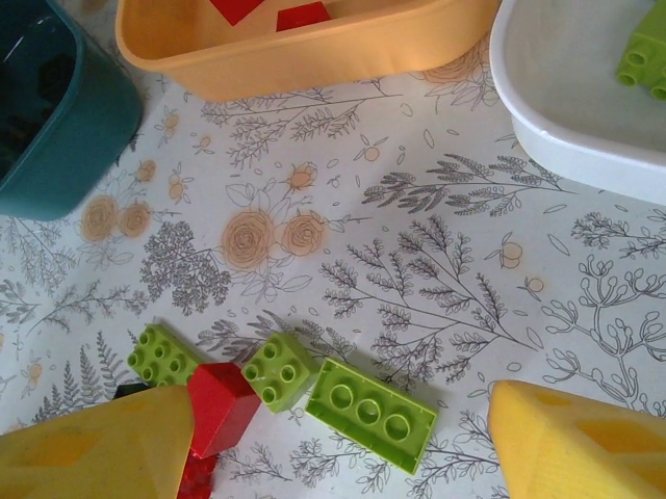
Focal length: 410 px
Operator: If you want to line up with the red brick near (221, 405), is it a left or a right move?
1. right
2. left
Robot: 2.
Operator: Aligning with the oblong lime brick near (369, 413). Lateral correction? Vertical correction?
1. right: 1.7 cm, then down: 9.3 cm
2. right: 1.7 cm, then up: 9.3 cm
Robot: 1.
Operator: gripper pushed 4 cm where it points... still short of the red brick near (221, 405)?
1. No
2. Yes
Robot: 2.
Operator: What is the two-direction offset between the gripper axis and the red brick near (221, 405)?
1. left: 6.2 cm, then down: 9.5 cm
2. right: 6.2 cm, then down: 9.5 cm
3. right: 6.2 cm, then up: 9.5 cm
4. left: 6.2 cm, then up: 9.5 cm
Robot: 1.
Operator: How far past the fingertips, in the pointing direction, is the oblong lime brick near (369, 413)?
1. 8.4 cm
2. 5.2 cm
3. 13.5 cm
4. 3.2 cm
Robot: 1.
